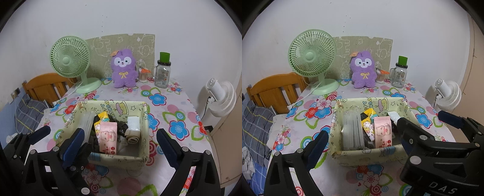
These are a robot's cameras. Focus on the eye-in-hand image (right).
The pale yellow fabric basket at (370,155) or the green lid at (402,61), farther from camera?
green lid
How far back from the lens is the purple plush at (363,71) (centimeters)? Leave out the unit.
45.5
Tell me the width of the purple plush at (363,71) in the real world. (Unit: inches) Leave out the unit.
5.0
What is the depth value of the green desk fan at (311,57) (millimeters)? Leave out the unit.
279
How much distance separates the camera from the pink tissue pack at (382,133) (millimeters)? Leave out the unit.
197
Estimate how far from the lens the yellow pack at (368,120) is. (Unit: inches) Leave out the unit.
8.9
